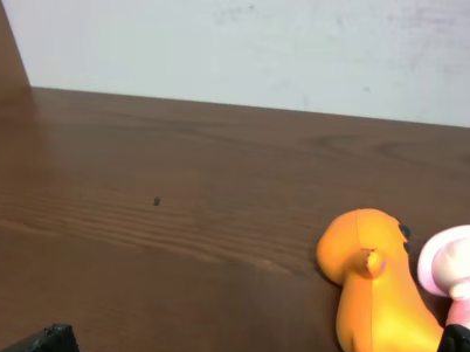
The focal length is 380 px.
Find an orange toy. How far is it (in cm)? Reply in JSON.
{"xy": [389, 331], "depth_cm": 22.3}
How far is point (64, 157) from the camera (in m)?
0.482
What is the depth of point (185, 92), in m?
0.629
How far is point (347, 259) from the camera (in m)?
0.276
